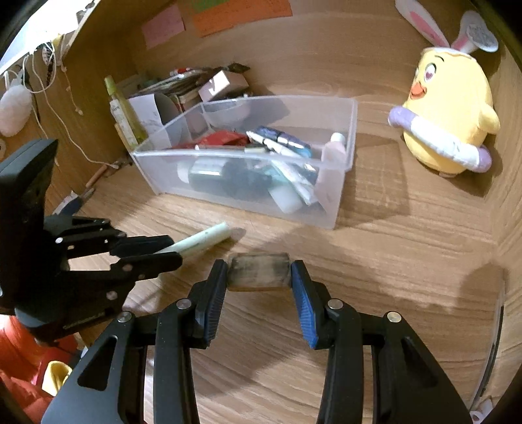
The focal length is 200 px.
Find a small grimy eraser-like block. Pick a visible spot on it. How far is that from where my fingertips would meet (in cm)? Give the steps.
Where the fingertips would meet: at (259, 272), depth ≈ 12.9 cm
Small grimy eraser-like block: at (259, 270), depth ≈ 12.1 cm
Ahead = object depth − fingertip depth = 12.1 − 12.9 = -0.8 cm
Right of the fingertips ≈ 0.0 cm
Down from the fingertips ≈ -0.3 cm
Total distance = √(ahead² + right² + down²) = √((-0.8)² + 0.0² + (-0.3)²) = 0.9 cm
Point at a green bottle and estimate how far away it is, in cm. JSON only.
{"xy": [125, 108], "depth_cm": 31.5}
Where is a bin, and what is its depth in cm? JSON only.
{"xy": [336, 202], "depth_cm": 15.1}
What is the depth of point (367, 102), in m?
0.280
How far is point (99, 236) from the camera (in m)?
0.130
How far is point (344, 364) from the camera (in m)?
0.046
